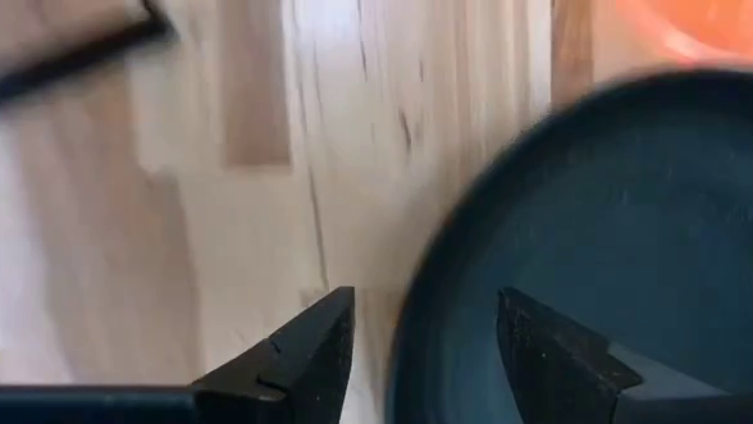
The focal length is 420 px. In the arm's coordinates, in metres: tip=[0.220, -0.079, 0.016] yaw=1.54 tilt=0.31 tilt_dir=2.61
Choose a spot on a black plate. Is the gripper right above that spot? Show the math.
Black plate: pixel (628, 217)
Spot straight below the gripper: (407, 281)
Offset right in the image: about 0.083 m
Offset up in the image: about 0.022 m
Image right, in the arm's axes = (cos(yaw), sin(yaw)) = (cos(1.54), sin(1.54)) = (0.031, 1.000)
Image up, in the arm's axes = (-sin(yaw), cos(yaw)) = (-1.000, 0.031)
Move = offset right * image right + offset up * image up = 0.083 * (0.031, 1.000) + 0.022 * (-1.000, 0.031) = (-0.019, 0.084) m
Target = tip + move = (0.220, -0.079) + (-0.019, 0.084) = (0.201, 0.005) m
Length of the move = sqrt((-0.019)^2 + 0.084^2) = 0.086 m
Lined up (within 0.02 m)? 0.086 >= 0.02, so no
